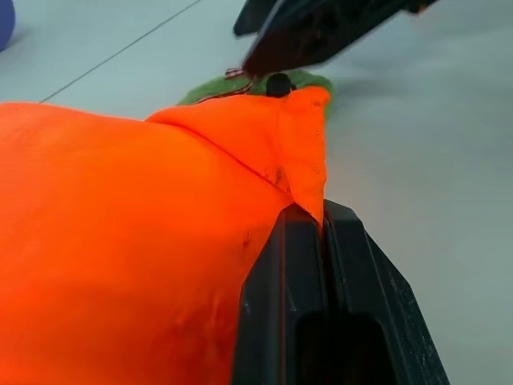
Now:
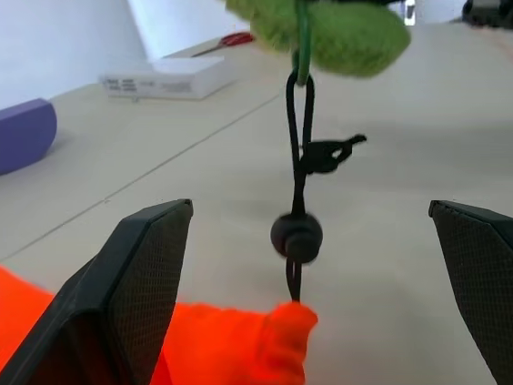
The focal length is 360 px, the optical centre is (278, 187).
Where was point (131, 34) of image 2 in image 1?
out of view
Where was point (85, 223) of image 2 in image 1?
[78, 94]
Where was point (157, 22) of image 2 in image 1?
out of view
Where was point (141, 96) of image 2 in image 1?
out of view
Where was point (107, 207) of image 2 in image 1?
[96, 79]
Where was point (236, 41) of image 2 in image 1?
out of view
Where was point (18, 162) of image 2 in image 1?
out of view
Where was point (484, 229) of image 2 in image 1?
on the gripper
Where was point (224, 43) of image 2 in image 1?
out of view
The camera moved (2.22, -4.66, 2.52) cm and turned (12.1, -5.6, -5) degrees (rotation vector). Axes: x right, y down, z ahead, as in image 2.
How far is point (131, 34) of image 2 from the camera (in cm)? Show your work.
Match in image 1: out of view, so can't triangulate
Estimated depth ≈ 87.7 cm
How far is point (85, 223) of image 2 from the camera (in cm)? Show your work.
Match in image 1: (78, 94)
Lens distortion: small
Without the rotation = (78, 94) rotated by (-12.1, 5.6, 5) degrees = (133, 160)
Disparity in y = 160 − 223 = -63 px
Pixels from centre = 160 − 187 = -27 px
Depth = (focal length × move down − pixels from centre × move ahead) ÷ disparity = (360 × (-4.66) − (-27) × 2.52) ÷ (-63) = (-1677.6 − (-68.04)) ÷ (-63) = -1609.56 ÷ (-63) = 25.5 cm
